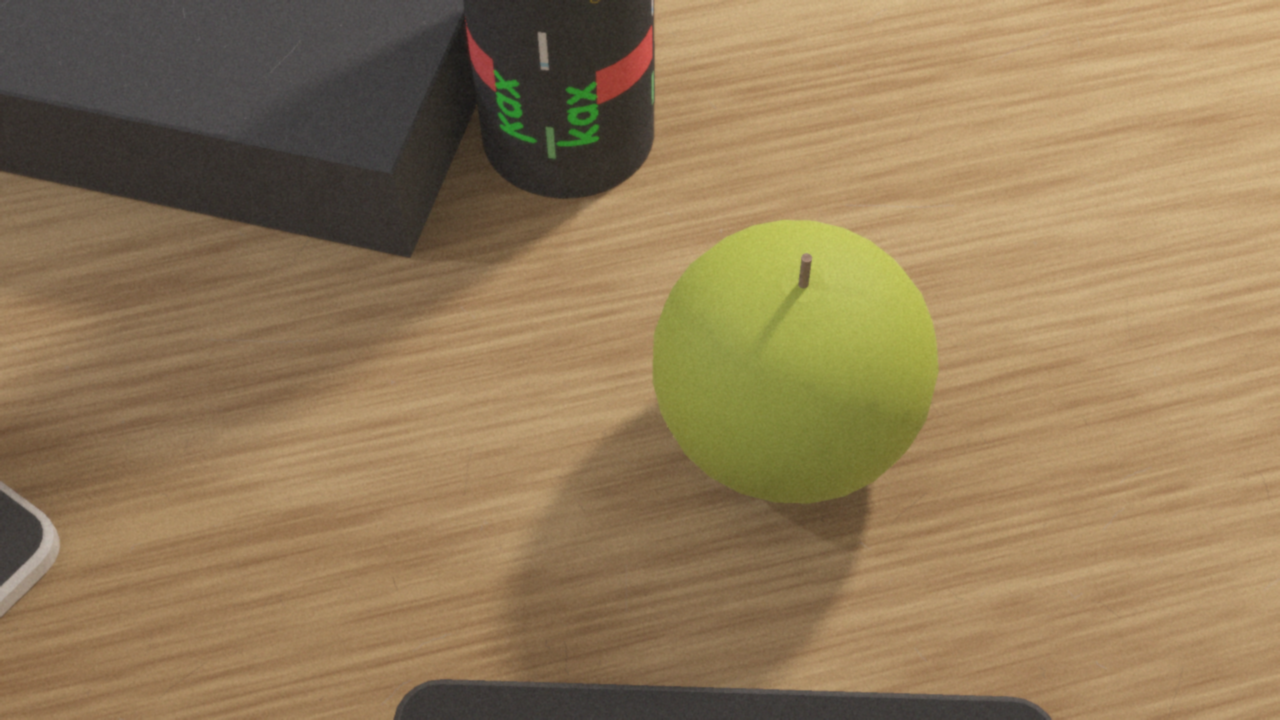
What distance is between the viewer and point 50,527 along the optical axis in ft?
1.36

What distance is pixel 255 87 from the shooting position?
0.45 meters

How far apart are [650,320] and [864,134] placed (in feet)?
0.30

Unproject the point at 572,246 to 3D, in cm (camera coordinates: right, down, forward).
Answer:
(-1.9, -3.2, 47.0)

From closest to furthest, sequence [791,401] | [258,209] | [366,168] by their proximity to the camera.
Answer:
[791,401] < [366,168] < [258,209]

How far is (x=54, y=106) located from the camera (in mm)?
452

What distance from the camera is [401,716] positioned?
384 mm

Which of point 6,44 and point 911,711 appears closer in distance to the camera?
point 911,711

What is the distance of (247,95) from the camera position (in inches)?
17.80

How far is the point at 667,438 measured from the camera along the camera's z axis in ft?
1.43

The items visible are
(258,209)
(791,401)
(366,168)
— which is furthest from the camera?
(258,209)

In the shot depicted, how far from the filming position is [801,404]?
0.38 m

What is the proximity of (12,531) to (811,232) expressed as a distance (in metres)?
0.21

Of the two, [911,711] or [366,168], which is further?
[366,168]

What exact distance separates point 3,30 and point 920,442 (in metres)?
0.28

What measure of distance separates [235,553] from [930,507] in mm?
177

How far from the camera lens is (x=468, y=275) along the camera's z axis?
46.5 centimetres

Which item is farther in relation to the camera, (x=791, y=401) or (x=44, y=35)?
(x=44, y=35)

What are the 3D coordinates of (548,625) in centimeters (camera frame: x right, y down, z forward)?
(-2.2, 6.5, 40.5)

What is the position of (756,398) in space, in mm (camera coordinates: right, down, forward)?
(27, 9, 377)

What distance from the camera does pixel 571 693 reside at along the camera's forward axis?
1.269ft

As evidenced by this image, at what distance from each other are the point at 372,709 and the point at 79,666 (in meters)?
0.07

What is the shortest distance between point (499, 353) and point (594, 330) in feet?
0.09
